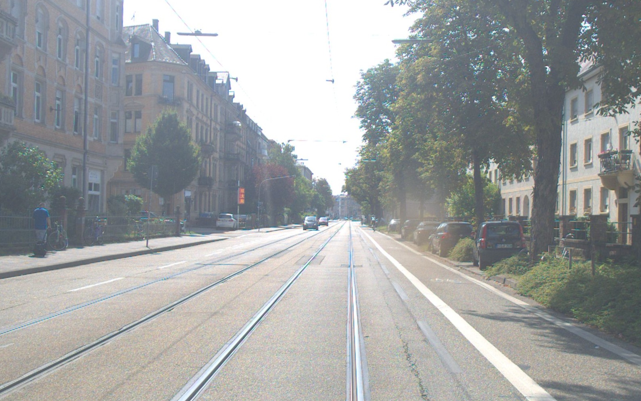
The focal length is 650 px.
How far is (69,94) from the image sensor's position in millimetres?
39704

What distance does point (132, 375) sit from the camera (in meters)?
6.28

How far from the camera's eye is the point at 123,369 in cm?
659

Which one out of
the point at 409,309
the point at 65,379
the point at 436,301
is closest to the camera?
the point at 65,379

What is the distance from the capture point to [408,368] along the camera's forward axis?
22.1 ft

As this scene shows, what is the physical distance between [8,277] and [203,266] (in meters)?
5.56

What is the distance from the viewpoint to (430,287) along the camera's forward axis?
1480cm

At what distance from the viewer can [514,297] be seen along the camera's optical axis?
13637 millimetres

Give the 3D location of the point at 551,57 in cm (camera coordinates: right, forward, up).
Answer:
(553, 1541, 327)

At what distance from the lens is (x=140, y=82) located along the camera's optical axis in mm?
68343

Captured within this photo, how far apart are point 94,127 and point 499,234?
101 ft

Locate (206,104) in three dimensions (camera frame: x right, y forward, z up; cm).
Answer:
(-1338, 7721, 1078)

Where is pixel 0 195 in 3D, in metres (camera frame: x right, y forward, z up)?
(-12.98, 26.96, 0.19)

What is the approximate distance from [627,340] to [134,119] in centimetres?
6179

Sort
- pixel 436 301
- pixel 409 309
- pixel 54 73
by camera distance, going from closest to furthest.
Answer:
1. pixel 409 309
2. pixel 436 301
3. pixel 54 73

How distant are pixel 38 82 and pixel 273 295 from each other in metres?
28.6

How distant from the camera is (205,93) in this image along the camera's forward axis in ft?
249

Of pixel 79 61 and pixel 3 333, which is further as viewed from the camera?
pixel 79 61

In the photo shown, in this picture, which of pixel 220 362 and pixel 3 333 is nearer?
pixel 220 362

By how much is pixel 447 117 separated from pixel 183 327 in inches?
708

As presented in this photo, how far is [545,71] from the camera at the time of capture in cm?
1628

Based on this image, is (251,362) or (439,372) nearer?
(439,372)

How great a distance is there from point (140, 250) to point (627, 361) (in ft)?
73.4
